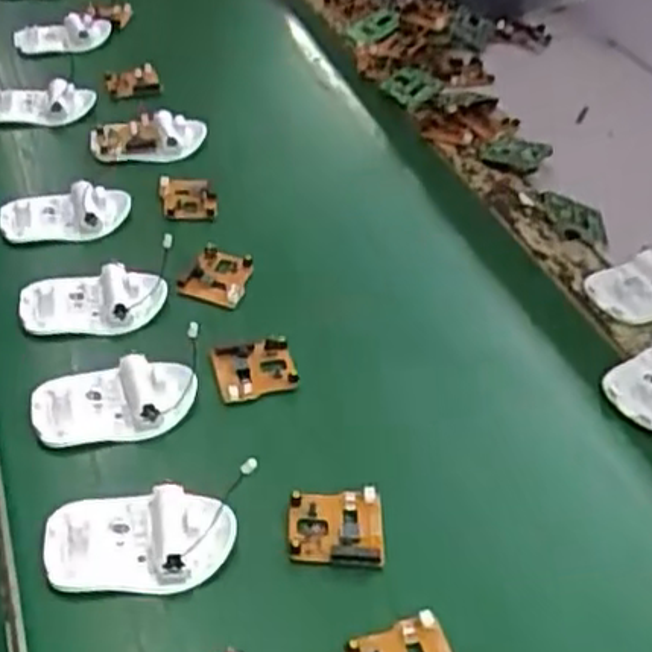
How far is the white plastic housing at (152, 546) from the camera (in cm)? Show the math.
Endpoints: (42, 539), (236, 539)
Actual size ≈ 10.1 cm
Size in pixels = 236 - 42 = 194 px
Focal length ≈ 940 px
Distance = focal length · actual size / size in pixels = 940 · 10.1 / 194 = 48.9 cm
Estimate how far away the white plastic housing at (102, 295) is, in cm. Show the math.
Endpoints: (19, 296), (168, 295)
Actual size ≈ 10.2 cm
Size in pixels = √((168 - 19)² + (296 - 295)²) = 149 px
Distance = focal length · actual size / size in pixels = 940 · 10.2 / 149 = 64.3 cm
